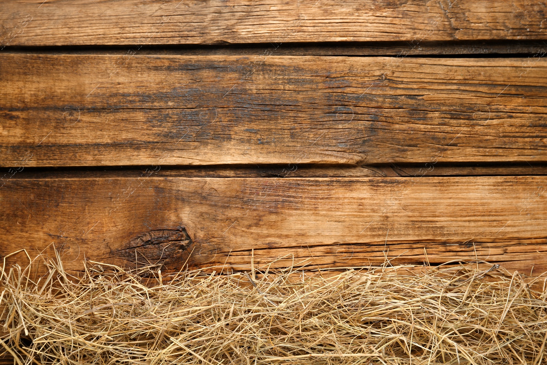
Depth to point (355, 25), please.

46.4 centimetres.

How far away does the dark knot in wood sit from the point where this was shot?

44.4 centimetres.

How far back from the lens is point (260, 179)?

45.4 centimetres.

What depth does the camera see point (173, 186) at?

44.9 centimetres.

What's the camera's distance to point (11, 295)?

42.0 centimetres.

